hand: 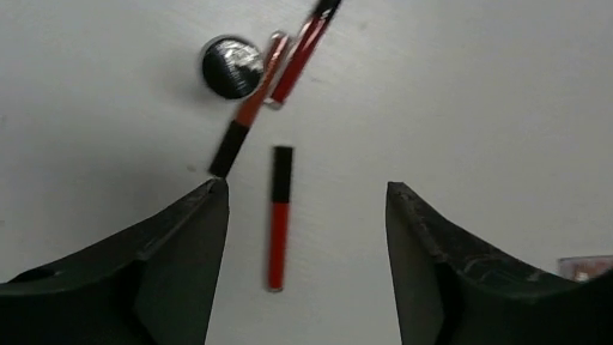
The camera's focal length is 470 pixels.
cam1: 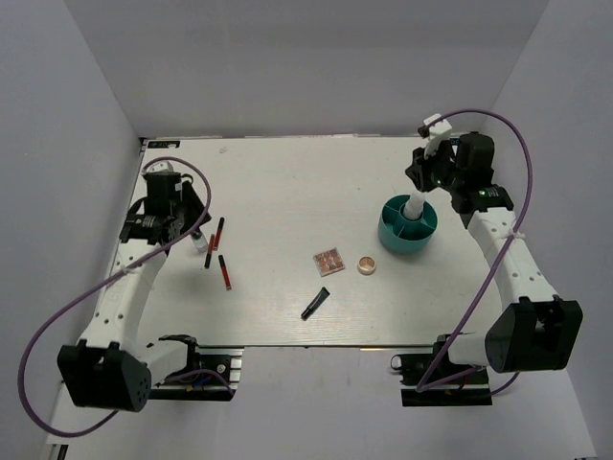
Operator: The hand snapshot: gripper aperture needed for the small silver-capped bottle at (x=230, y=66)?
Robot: about 0.030 meters
